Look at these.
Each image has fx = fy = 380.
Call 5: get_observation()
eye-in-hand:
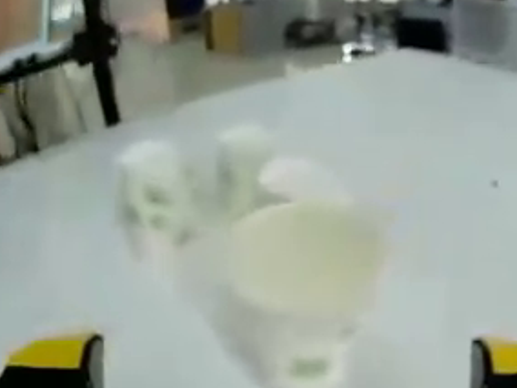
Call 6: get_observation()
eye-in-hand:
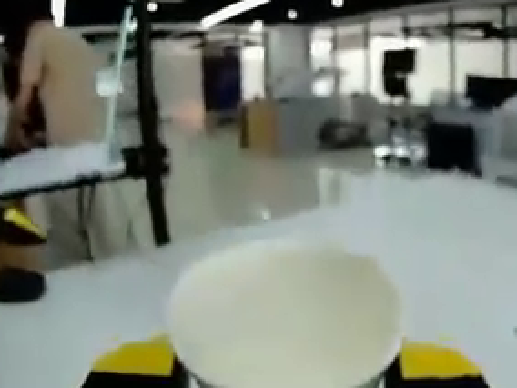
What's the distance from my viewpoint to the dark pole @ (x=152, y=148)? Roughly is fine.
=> around 0.74 m
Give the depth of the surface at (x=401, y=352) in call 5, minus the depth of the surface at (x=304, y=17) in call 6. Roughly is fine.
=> -5.37 m
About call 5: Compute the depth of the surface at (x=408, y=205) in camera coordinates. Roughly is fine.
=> around 0.33 m
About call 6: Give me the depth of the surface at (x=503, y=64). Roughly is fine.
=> around 4.58 m
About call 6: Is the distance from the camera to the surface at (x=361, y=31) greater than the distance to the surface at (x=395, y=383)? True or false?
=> true
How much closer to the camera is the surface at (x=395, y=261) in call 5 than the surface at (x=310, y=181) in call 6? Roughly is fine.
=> 3.99 m
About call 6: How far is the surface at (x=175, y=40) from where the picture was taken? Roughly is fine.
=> around 5.74 m
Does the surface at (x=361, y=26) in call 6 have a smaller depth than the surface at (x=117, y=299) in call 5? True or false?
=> false
